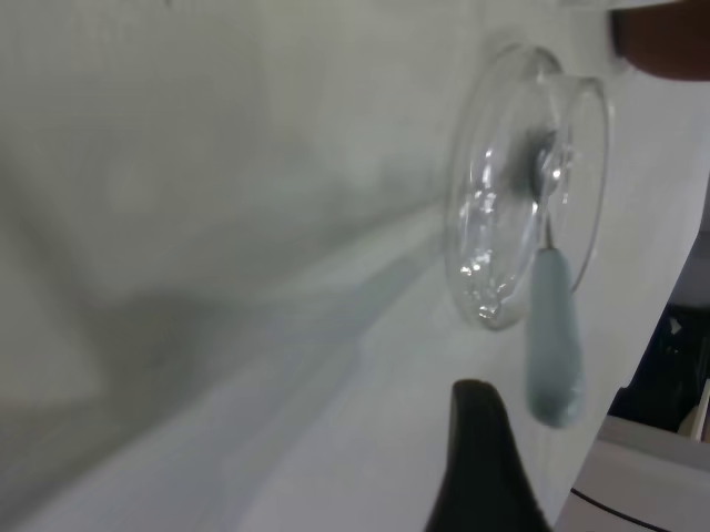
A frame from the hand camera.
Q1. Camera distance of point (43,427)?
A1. 3.7 in.

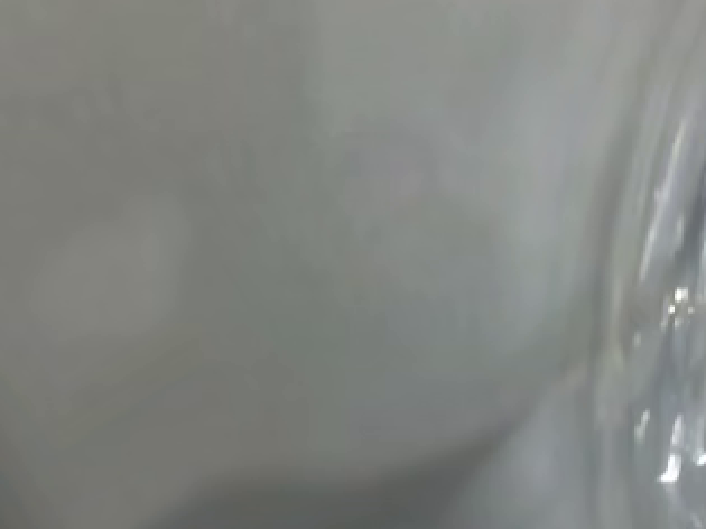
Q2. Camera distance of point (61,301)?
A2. 3.1 in.

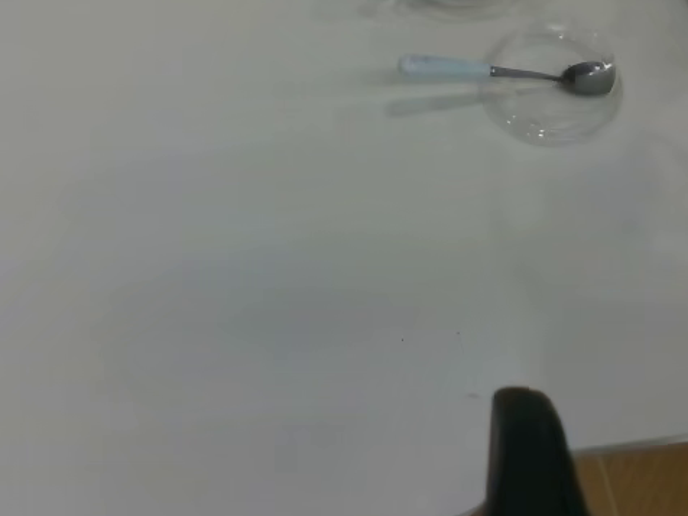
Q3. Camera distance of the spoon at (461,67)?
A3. 21.7 in.

